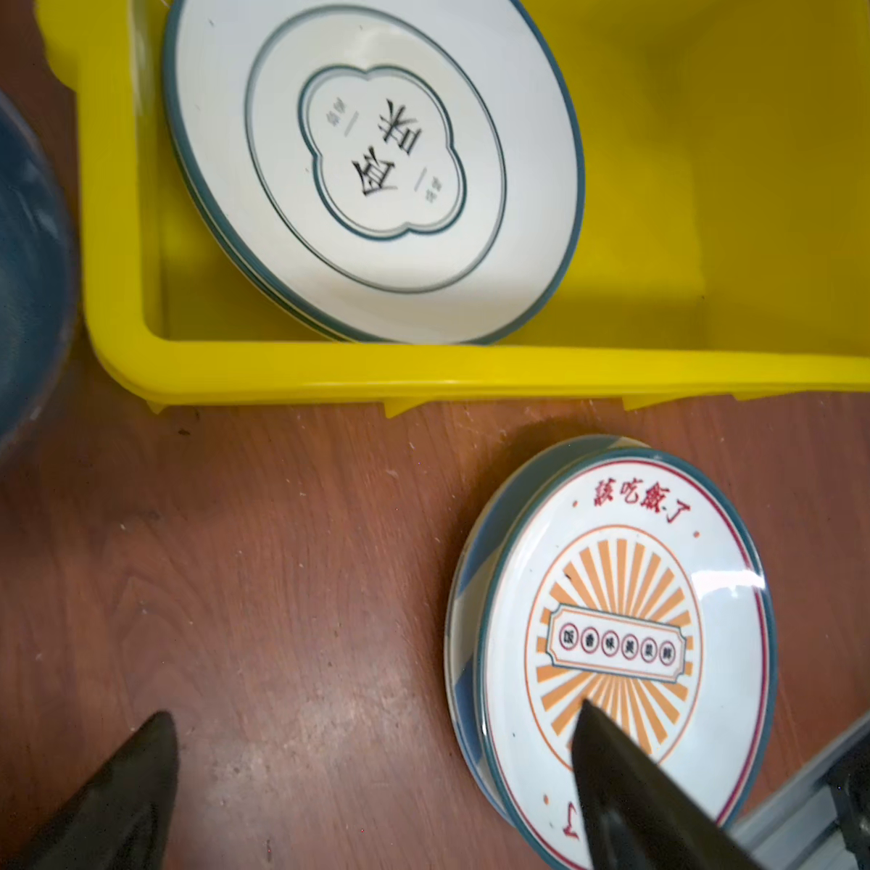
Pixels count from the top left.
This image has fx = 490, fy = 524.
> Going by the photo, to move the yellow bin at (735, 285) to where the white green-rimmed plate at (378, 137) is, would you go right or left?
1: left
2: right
1
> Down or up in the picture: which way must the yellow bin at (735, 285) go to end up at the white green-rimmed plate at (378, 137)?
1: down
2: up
2
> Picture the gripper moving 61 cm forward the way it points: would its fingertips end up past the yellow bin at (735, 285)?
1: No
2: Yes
2
